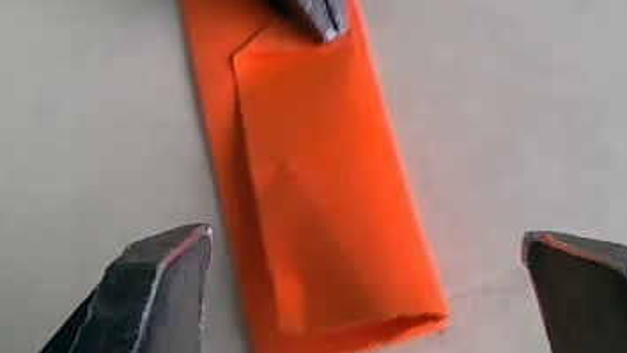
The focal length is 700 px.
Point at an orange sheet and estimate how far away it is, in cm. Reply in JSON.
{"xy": [335, 272], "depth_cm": 14.9}
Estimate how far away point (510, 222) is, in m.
0.158
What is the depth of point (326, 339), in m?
0.144
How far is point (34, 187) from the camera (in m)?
0.169
